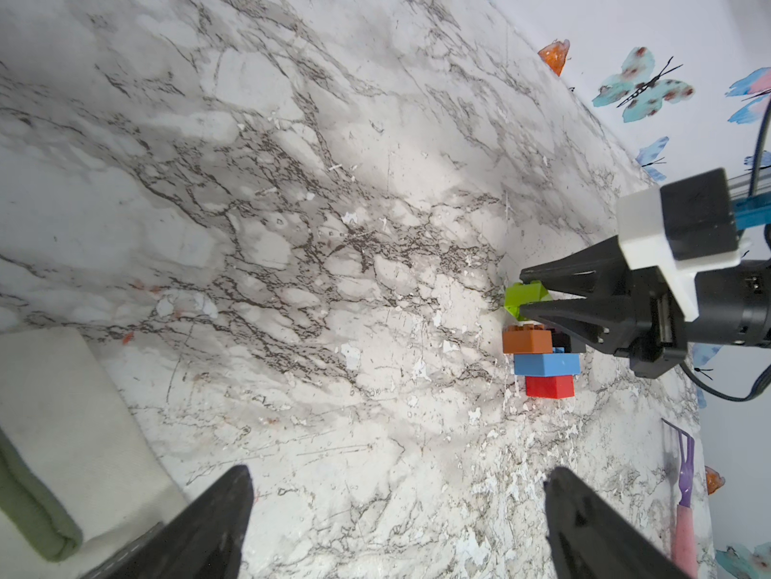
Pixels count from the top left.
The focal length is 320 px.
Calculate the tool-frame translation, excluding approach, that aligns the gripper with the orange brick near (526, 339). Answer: Right 115 mm and down 75 mm
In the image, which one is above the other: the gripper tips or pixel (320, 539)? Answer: The gripper tips
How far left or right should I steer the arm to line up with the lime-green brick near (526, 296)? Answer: Right 104 mm
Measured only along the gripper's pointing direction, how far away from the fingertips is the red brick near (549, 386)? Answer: 170 mm
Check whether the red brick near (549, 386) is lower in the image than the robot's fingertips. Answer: No
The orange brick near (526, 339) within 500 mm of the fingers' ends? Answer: Yes
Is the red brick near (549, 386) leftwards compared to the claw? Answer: No
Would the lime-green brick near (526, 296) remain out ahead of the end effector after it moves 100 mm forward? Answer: Yes
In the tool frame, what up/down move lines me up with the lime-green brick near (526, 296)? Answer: Down 31 mm
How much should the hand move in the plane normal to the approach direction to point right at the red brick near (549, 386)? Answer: Right 141 mm and down 118 mm
